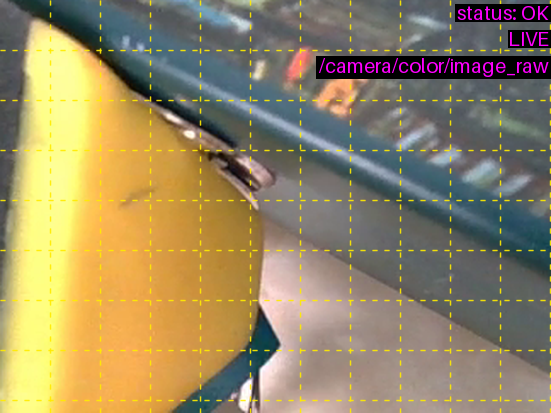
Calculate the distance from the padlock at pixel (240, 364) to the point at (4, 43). 45 millimeters
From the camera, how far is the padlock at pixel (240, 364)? 75 millimeters
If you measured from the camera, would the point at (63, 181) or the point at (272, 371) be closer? The point at (63, 181)
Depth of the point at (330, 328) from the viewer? 126 millimeters
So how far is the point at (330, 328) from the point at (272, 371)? 13 millimeters
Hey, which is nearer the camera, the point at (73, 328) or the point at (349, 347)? The point at (73, 328)
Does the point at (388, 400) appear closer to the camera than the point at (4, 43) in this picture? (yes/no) No
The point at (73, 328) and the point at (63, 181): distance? 11 millimeters
